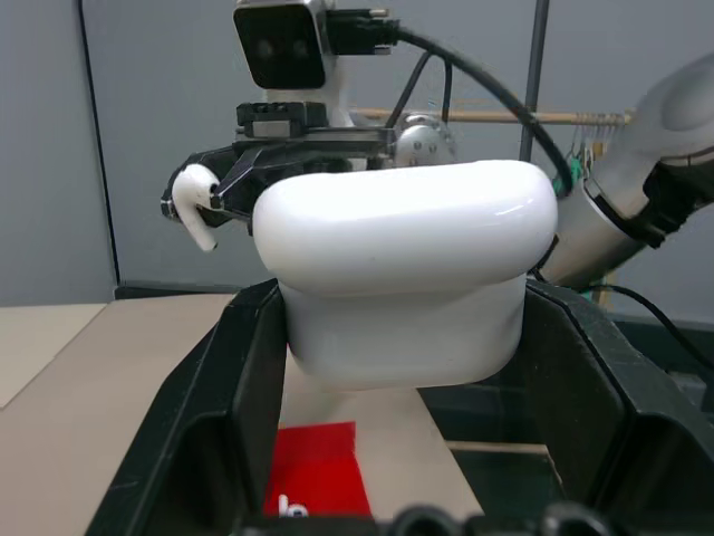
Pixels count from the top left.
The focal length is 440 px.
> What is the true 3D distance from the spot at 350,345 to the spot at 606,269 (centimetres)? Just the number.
31.2
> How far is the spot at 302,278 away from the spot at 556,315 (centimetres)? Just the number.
4.5
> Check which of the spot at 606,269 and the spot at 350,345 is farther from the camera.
spot at 606,269
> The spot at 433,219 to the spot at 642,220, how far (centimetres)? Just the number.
29.2
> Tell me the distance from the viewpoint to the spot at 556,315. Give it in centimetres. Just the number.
7.9
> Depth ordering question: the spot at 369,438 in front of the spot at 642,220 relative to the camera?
No
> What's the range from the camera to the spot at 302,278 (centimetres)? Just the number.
7.6
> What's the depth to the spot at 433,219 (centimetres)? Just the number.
7.3
